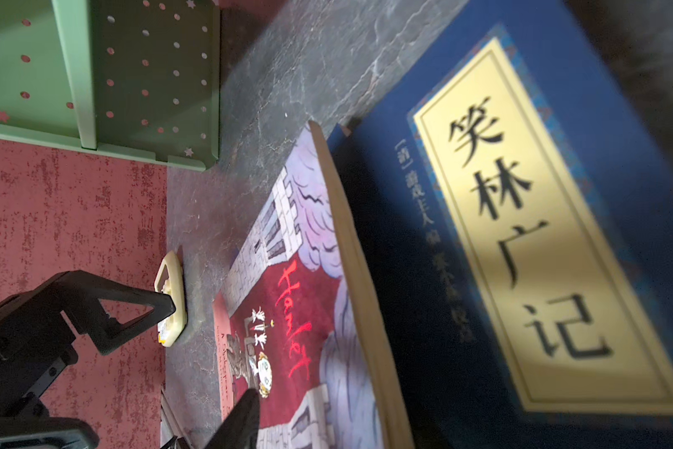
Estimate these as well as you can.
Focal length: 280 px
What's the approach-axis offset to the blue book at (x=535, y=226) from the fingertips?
Around 0.6 centimetres forward.
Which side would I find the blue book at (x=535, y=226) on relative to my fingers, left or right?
The blue book at (x=535, y=226)? right.
